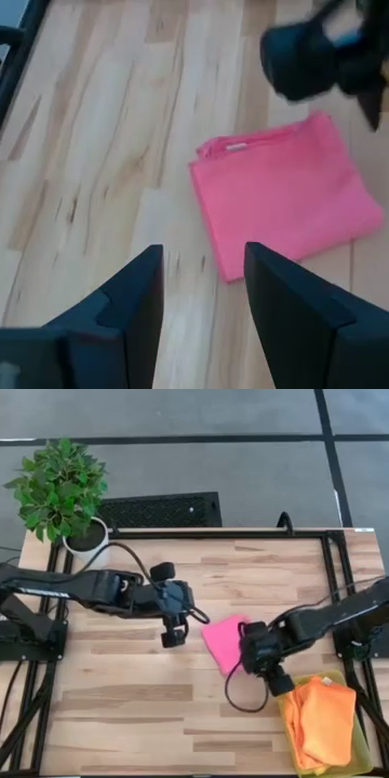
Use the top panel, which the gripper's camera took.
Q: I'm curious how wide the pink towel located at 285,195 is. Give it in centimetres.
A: Just about 15.7 cm.
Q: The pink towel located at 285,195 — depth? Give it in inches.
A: The camera is 13.9 in from the pink towel located at 285,195.
